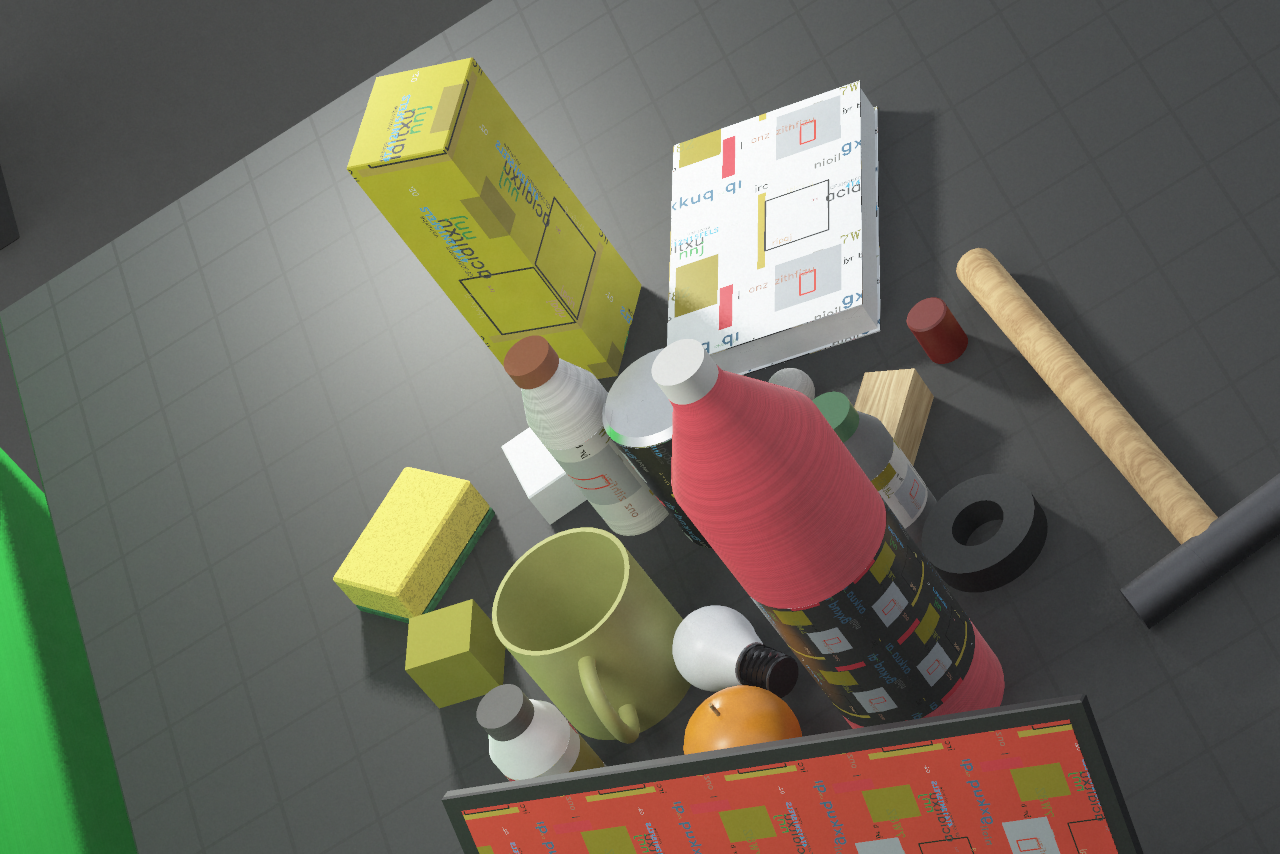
is the block near 454,653 thinner than 2.6 cm across No.
Please compute the straight-line distance between the roll of tape near 994,553 and the block near 454,653. Measure in centimetres. 34
Need to know how long the mug is before moving on. Measure in centimetres. 12
Please tell me the depth of the bottle near 819,547 as seen from the camera. Measure in centimetres. 211
Does the mug have a width larger than 6 cm? Yes.
Distance between the mug near 579,658 and the bottle near 819,547 please
Measure in centimetres. 25
